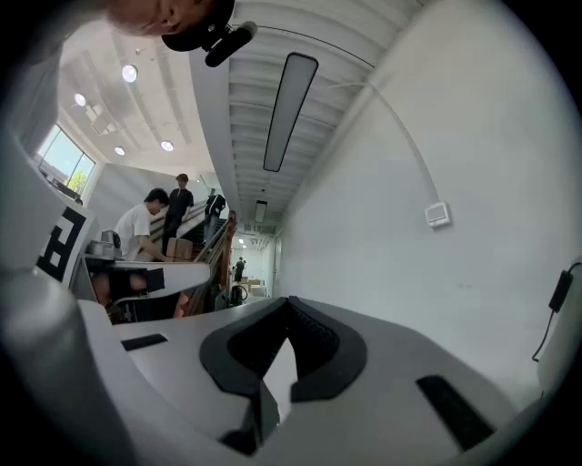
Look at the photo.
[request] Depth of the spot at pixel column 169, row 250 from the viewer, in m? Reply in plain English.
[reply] That's 0.86 meters.
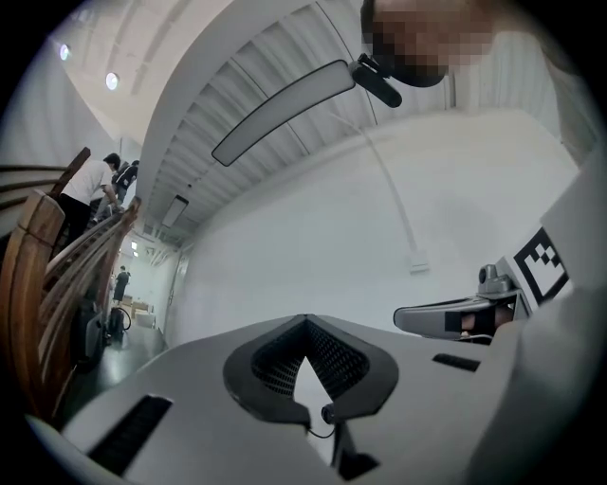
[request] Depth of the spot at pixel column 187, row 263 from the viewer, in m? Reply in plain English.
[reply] That's 2.22 meters.
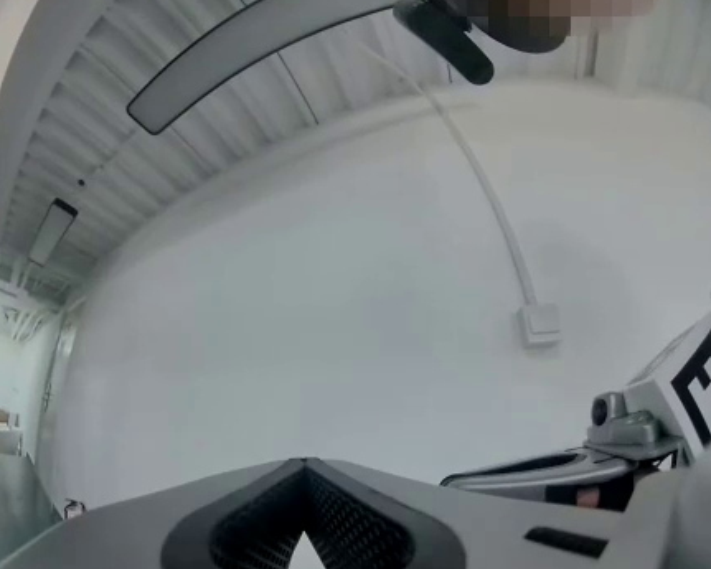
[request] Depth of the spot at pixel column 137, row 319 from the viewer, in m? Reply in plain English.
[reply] That's 1.06 meters.
